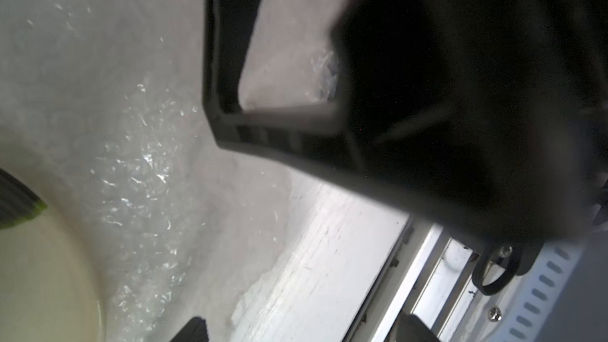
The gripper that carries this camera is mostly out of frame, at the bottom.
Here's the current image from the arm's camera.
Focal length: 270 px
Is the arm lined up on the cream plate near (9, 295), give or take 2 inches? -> no
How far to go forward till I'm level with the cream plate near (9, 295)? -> 1.1 inches from the fingertips.
